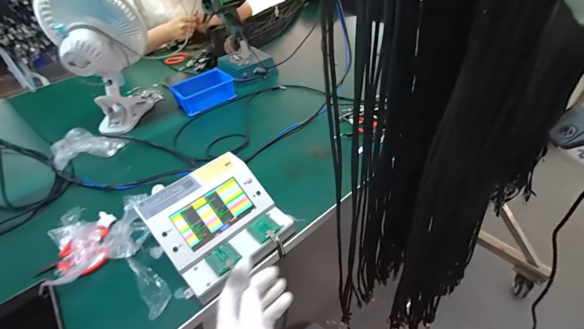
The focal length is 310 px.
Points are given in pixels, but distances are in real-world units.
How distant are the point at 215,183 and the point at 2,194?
1.559ft

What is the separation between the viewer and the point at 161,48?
3.717 ft

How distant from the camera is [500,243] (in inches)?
43.47

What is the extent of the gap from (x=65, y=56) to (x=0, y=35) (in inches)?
38.82

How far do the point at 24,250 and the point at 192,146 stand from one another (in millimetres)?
334

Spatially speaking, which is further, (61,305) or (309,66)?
(309,66)

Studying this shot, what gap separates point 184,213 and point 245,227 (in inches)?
3.61

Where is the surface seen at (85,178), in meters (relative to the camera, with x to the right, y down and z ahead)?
(-0.416, 0.029, 0.644)

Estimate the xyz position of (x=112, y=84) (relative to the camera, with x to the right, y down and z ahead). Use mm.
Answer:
(-431, -192, 772)

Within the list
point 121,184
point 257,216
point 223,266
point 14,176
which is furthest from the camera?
point 14,176

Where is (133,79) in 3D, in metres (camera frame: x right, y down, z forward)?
(-0.593, -0.317, 1.199)

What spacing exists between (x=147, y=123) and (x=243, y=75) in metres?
0.285

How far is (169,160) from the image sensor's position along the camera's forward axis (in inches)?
26.05

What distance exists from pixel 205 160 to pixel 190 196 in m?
0.188

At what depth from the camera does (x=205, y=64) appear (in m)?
0.989

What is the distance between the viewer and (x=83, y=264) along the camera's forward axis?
0.474 m

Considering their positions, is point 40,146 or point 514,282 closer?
point 40,146

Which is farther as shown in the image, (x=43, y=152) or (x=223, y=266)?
(x=43, y=152)

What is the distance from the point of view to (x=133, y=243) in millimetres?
494

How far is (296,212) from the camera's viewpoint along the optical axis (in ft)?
1.772

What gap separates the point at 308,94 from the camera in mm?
880

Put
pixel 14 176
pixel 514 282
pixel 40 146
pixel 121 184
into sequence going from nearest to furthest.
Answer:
1. pixel 121 184
2. pixel 14 176
3. pixel 40 146
4. pixel 514 282

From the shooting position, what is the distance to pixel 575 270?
72.1cm
